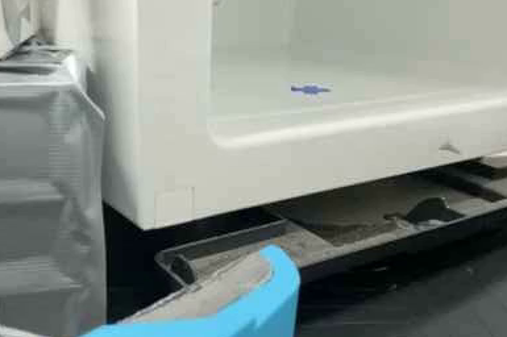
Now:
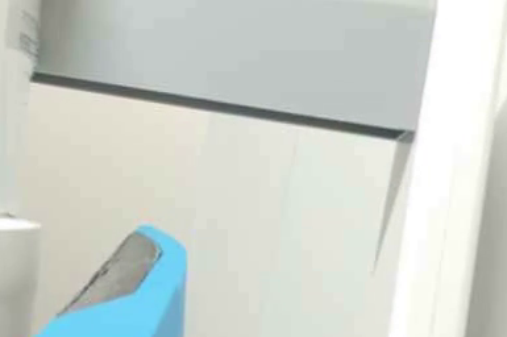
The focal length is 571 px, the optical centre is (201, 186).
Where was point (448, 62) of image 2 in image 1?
out of view
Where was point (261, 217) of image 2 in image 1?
out of view
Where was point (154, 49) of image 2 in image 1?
out of view
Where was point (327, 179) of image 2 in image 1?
out of view
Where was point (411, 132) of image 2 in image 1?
out of view
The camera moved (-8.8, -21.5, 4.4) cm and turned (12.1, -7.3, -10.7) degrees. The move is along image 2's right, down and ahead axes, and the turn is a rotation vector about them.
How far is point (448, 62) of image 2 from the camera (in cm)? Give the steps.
Match in image 1: out of view, so can't triangulate
Estimated depth ≈ 16.7 cm
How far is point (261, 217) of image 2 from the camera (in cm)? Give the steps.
Match in image 1: out of view, so can't triangulate
Estimated depth ≈ 35.6 cm
